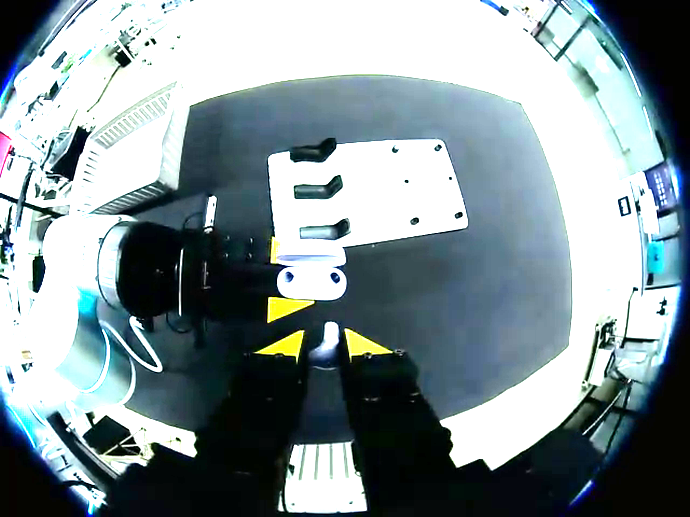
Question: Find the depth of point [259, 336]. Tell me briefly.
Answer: Point [259, 336] sits 30.2 centimetres from the camera.

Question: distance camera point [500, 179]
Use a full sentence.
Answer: From the viewpoint of this photo, point [500, 179] is 33.7 centimetres away.

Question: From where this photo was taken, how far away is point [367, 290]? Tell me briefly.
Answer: The z-distance from the camera to point [367, 290] is 31.2 centimetres.

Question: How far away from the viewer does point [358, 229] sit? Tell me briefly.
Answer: The picture puts point [358, 229] at a depth of 31.5 centimetres.

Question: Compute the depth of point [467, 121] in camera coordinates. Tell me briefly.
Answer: Point [467, 121] is at a depth of 34.9 centimetres.

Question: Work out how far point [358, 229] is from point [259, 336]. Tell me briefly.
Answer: Going straight from point [358, 229] to point [259, 336] covers 20.9 centimetres.

